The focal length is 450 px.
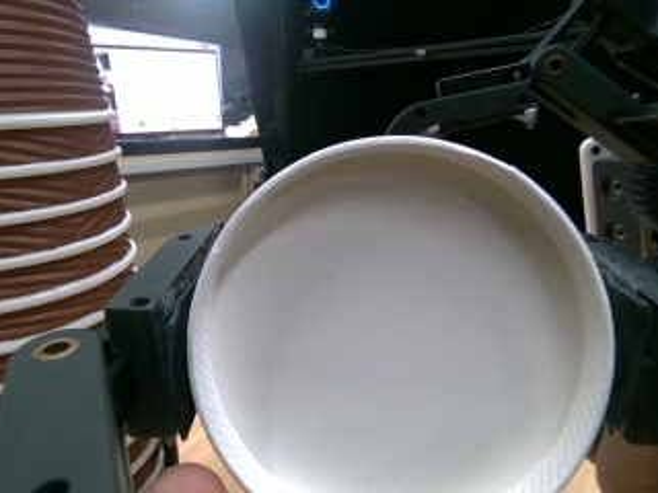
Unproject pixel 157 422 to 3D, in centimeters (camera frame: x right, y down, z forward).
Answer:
(-3.0, 3.0, 7.7)

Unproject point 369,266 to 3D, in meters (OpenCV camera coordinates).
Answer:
(0.008, 0.004, 0.088)

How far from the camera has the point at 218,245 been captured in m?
0.084

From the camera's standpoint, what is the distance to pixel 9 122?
0.131 m

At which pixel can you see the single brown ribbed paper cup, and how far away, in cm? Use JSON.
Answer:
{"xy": [3, 204], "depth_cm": 13.6}

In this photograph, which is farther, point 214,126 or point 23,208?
point 214,126

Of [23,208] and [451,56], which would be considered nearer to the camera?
[23,208]

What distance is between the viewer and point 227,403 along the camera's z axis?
0.272 ft

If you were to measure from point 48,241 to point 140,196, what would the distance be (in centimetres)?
156.2

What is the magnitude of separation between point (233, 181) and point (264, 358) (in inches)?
72.74

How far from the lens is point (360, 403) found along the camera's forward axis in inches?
3.36

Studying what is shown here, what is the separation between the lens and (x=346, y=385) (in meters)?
0.086

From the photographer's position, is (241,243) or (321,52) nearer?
(241,243)

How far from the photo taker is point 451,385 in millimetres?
85

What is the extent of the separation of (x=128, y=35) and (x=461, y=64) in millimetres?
1341

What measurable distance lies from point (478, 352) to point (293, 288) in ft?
0.124

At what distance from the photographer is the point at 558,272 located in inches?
3.28

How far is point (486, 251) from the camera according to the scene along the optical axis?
0.287 feet
